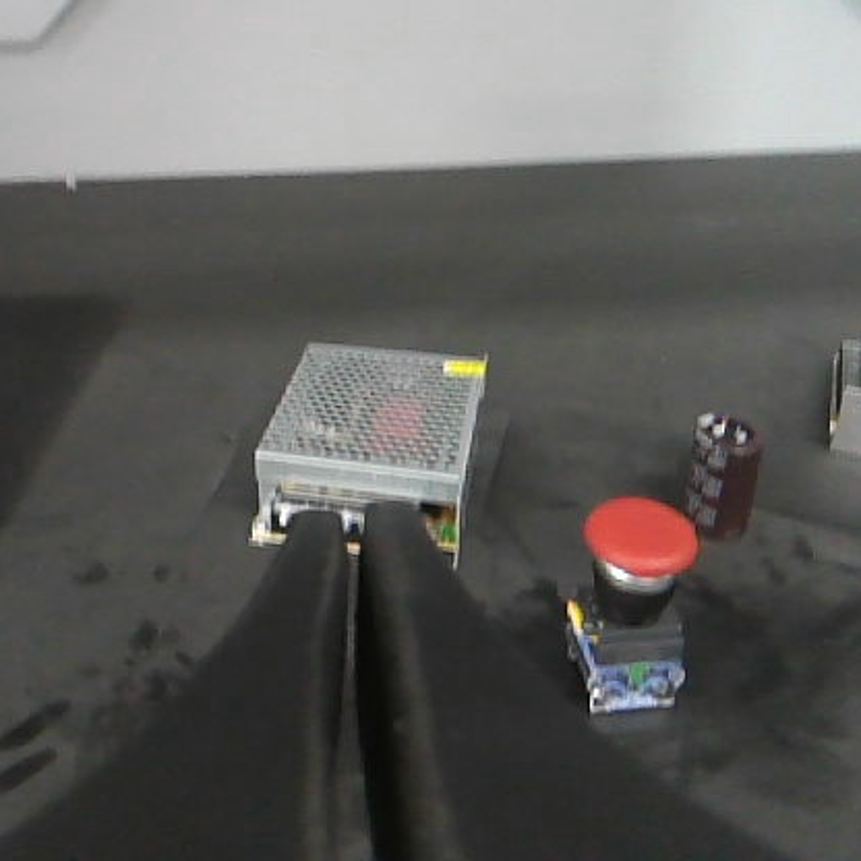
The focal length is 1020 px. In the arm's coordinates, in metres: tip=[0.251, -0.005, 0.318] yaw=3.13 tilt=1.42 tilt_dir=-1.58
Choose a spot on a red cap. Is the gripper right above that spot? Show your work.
Red cap: pixel (646, 539)
Spot straight below the gripper: below the image
Error right in the image ≈ 0.108 m
Error up in the image ≈ 0.184 m
Image right, in the arm's axes = (cos(yaw), sin(yaw)) = (cos(3.13), sin(3.13)) = (-1.000, 0.012)
Image up, in the arm's axes = (-sin(yaw), cos(yaw)) = (-0.012, -1.000)
Move = error right * image right + error up * image up = 0.108 * (-1.000, 0.012) + 0.184 * (-0.012, -1.000) = (-0.110, -0.183) m
New position = tip + move = (0.251, -0.005) + (-0.110, -0.183) = (0.141, -0.188) m
Distance to move = sqrt((-0.110)^2 + (-0.183)^2) = 0.214 m
Lined up (within 0.02 m)? 0.214 >= 0.02, so no
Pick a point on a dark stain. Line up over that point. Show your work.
Dark stain: pixel (25, 768)
Spot straight below the gripper: below the image
Error right in the image ≈ -0.115 m
Error up in the image ≈ 0.154 m
Image right, in the arm's axes = (cos(yaw), sin(yaw)) = (cos(3.13), sin(3.13)) = (-1.000, 0.012)
Image up, in the arm's axes = (-sin(yaw), cos(yaw)) = (-0.012, -1.000)
Move = error right * image right + error up * image up = -0.115 * (-1.000, 0.012) + 0.154 * (-0.012, -1.000) = (0.113, -0.155) m
New position = tip + move = (0.251, -0.005) + (0.113, -0.155) = (0.364, -0.160) m
Distance to move = sqrt(0.113^2 + (-0.155)^2) = 0.192 m
Lined up before the move (within 0.02 m)? 0.192 >= 0.02, so no
